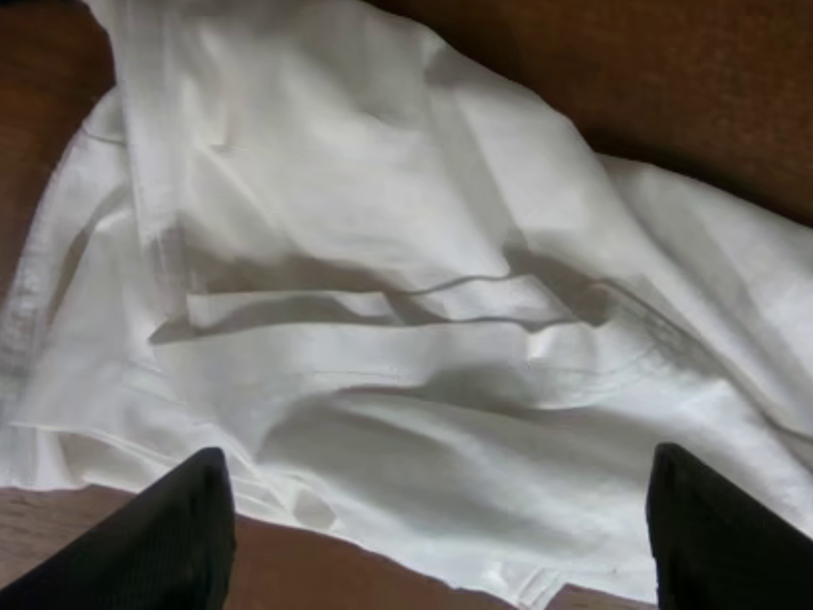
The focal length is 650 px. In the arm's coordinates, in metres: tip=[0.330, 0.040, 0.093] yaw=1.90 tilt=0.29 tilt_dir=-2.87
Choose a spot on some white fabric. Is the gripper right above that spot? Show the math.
White fabric: at (356, 287)
Going straight down, the gripper lands at: (438, 317)
Gap right in the image ≈ -0.024 m
Gap up in the image ≈ 0.008 m
Image right, in the arm's axes = (cos(yaw), sin(yaw)) = (cos(1.90), sin(1.90)) = (-0.323, 0.946)
Image up, in the arm's axes = (-sin(yaw), cos(yaw)) = (-0.946, -0.323)
Move = gap right × image right + gap up × image up = -0.024 × (-0.323, 0.946) + 0.008 × (-0.946, -0.323) = (0.000, -0.025) m
New position = tip + move = (0.330, 0.040) + (0.000, -0.025) = (0.330, 0.015) m
Distance to move = √(0.000² + (-0.025)²) = 0.025 m
Lined up (within 0.02 m)? 0.025 ≥ 0.02, so no
